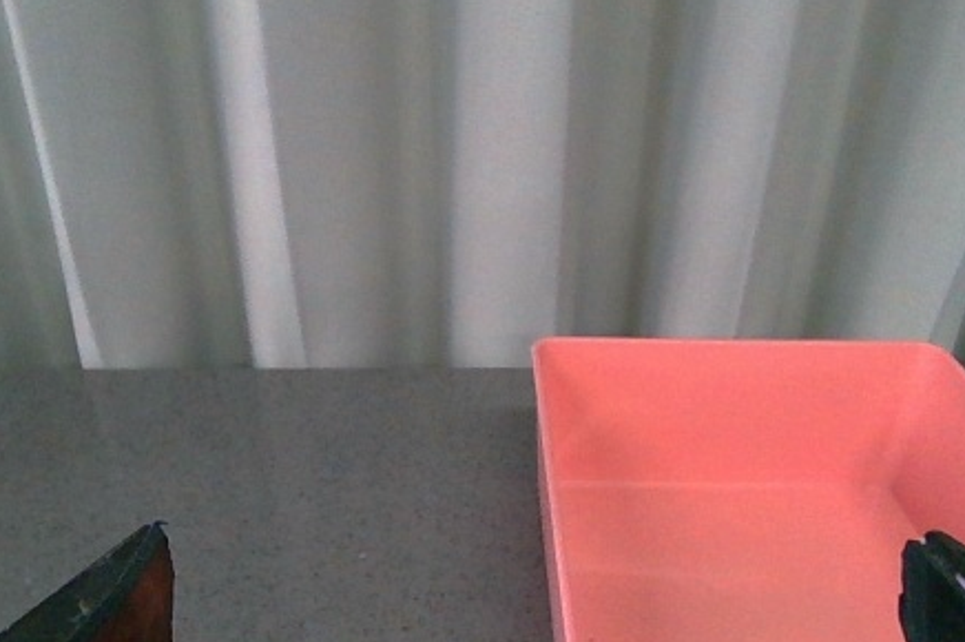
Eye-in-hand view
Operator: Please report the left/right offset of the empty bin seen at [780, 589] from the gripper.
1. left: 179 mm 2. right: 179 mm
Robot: 2
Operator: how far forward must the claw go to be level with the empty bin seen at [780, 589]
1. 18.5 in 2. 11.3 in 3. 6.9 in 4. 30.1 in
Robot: 2
